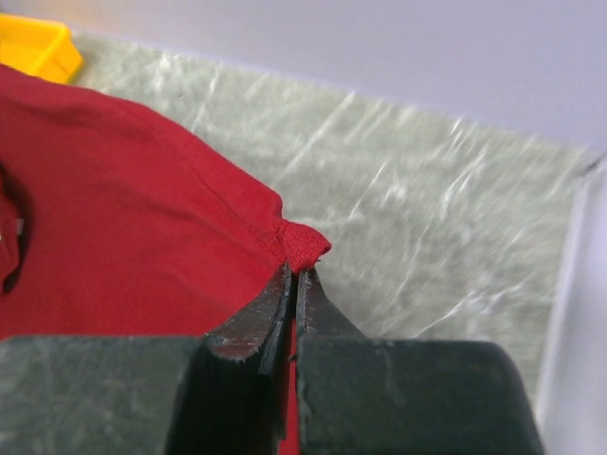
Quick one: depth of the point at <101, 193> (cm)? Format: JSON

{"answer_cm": 34.7}

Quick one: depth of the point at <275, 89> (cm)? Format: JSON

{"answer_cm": 60.4}

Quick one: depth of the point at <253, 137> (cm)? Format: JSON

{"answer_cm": 57.1}

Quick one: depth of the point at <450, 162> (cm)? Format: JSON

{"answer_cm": 51.0}

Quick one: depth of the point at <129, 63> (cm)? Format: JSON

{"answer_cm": 67.9}

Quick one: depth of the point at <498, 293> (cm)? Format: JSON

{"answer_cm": 43.4}

